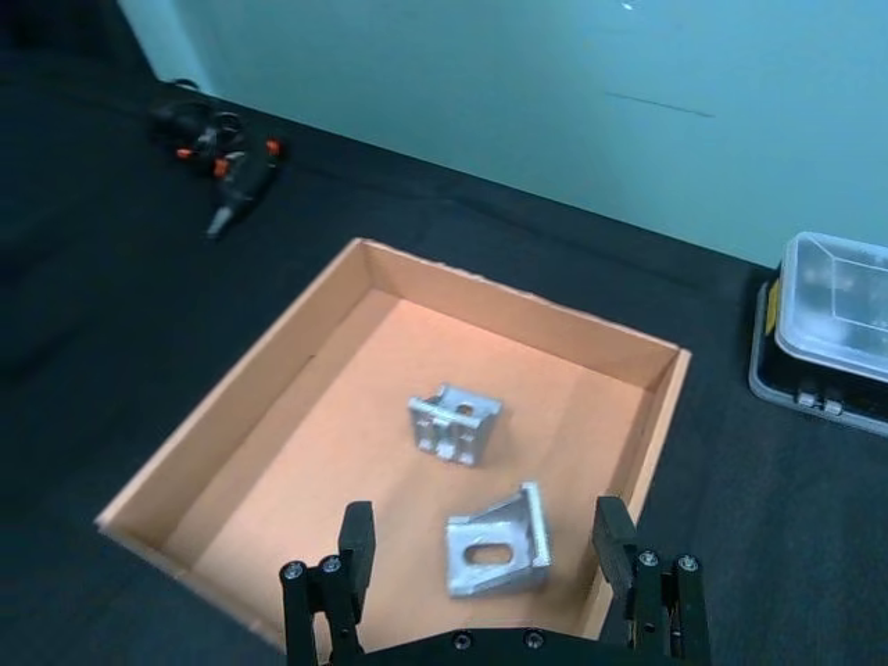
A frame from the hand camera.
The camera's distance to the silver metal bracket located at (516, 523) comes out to 0.250 m.
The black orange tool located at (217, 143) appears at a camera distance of 0.418 m.
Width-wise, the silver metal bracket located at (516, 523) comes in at 0.036 m.
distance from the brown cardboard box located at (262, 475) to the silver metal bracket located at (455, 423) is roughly 0.107 m
